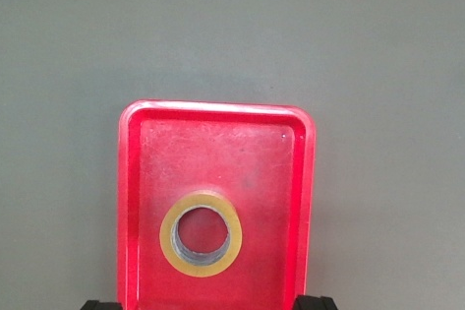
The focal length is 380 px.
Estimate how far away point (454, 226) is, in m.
0.559
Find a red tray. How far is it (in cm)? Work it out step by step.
Location: (214, 176)
Endpoints: (118, 216), (308, 225)
Apparent size = sqrt((308 - 118)**2 + (225 - 216)**2) = 190 px
Physical size ~ 26.1 cm
Distance from the camera = focal length * physical size / apparent size = 380 * 26.1 / 190 = 52.2 cm
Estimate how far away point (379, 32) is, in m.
0.526
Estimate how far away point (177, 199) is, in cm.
54.8
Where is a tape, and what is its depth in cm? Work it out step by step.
Location: (193, 263)
Endpoints: (200, 191), (200, 277)
Apparent size = 277 - 191 = 86 px
Physical size ~ 11.5 cm
Distance from the camera = focal length * physical size / apparent size = 380 * 11.5 / 86 = 50.8 cm
